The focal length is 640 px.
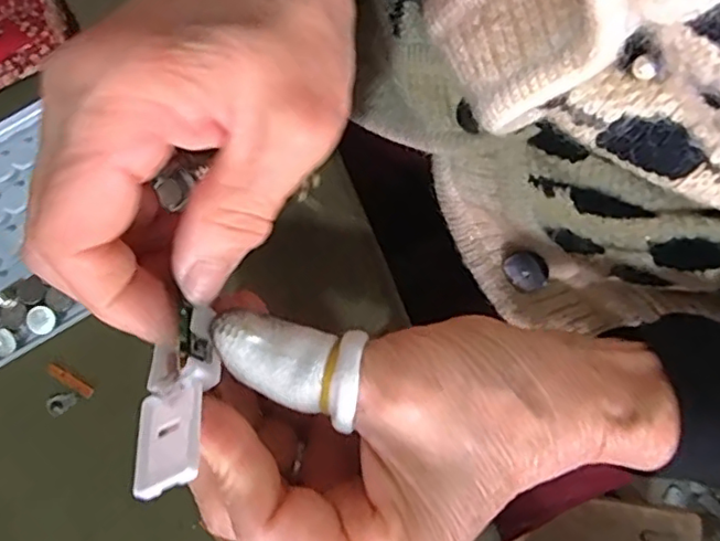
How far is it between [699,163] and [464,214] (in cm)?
11.5

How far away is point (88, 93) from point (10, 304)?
14.7 centimetres

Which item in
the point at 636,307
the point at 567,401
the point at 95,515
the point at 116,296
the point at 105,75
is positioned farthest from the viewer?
the point at 636,307

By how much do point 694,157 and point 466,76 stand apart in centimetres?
7.6

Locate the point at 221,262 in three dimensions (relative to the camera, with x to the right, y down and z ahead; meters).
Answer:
(-0.039, -0.002, 0.177)

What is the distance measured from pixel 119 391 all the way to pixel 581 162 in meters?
0.21

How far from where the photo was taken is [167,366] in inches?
7.04

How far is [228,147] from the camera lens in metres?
0.16

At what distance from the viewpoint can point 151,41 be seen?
0.14m

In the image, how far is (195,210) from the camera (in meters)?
0.17

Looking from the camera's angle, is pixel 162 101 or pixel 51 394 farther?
pixel 51 394

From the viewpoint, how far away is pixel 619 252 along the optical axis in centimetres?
28.3

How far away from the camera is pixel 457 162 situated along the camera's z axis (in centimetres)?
29.2

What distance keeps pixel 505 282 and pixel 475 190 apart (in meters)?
0.05

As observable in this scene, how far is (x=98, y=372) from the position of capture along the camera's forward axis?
0.834 ft

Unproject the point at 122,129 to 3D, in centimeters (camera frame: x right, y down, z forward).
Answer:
(-5.2, -3.1, 13.8)

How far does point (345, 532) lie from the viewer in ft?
0.54

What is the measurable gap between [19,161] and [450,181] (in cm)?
19.2

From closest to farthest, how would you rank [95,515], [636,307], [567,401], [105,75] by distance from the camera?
[105,75]
[567,401]
[95,515]
[636,307]

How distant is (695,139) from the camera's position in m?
0.21

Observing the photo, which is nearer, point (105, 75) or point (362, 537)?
point (105, 75)

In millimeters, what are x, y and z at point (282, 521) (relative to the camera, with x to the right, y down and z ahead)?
(-20, 65, 165)

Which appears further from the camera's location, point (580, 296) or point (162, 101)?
point (580, 296)
